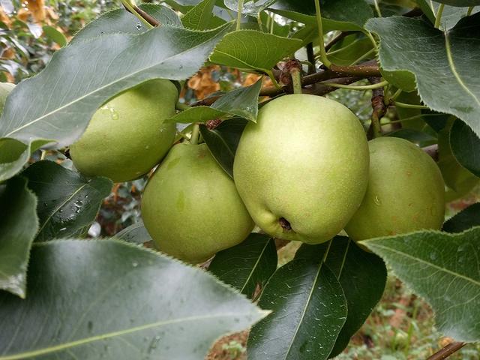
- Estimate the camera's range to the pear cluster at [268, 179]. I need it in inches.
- 15.9 inches or so.
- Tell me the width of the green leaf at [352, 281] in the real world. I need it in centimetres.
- Looks like 6.0 centimetres.
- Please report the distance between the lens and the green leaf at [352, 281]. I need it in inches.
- The camera is 19.5 inches from the green leaf at [352, 281].
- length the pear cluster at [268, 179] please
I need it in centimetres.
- Best guess, 21.2 centimetres.
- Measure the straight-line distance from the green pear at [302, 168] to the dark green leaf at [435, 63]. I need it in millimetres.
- 90 millimetres
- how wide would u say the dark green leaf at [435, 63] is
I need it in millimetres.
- About 67 millimetres, judging by the image.
